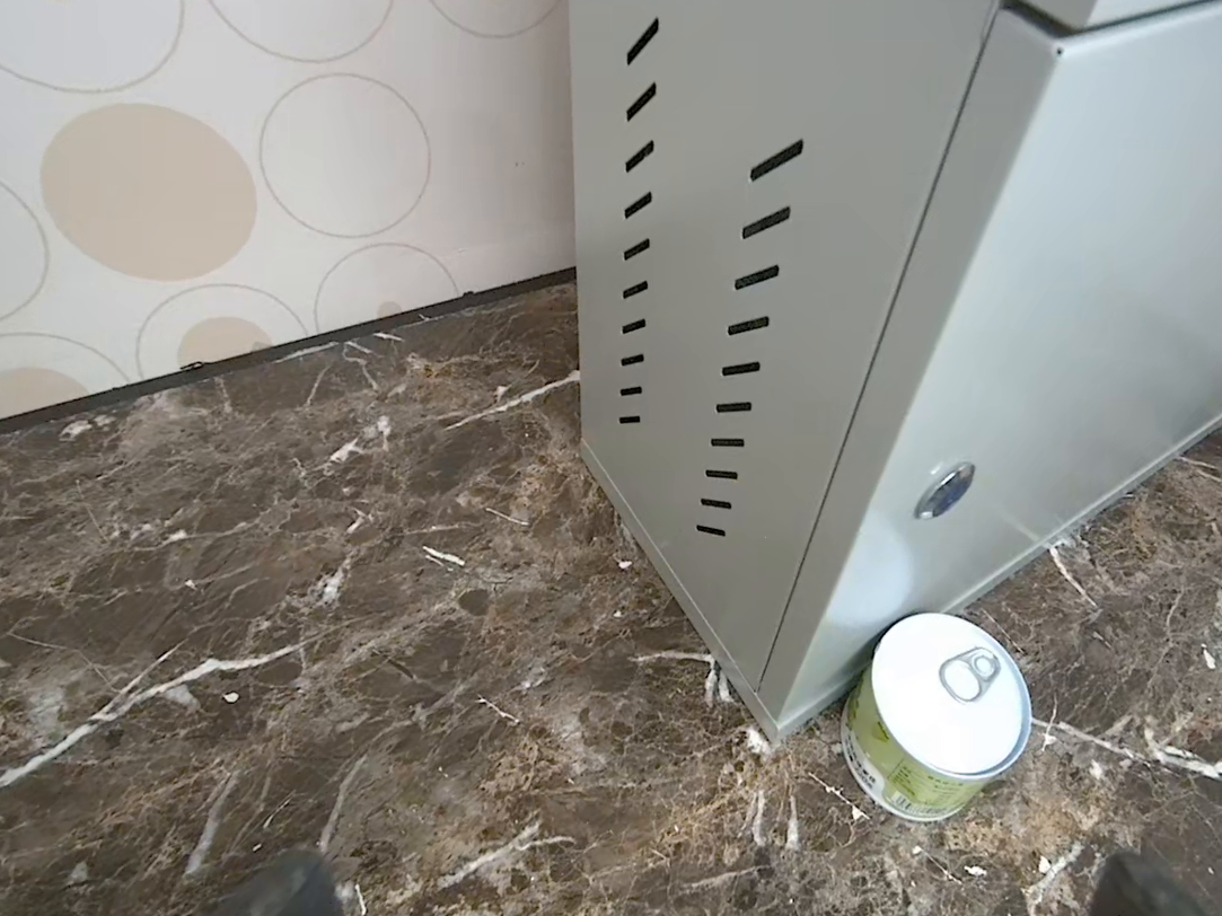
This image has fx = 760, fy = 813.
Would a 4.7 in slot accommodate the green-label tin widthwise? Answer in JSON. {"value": true}
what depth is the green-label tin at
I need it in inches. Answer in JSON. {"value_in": 13.4}
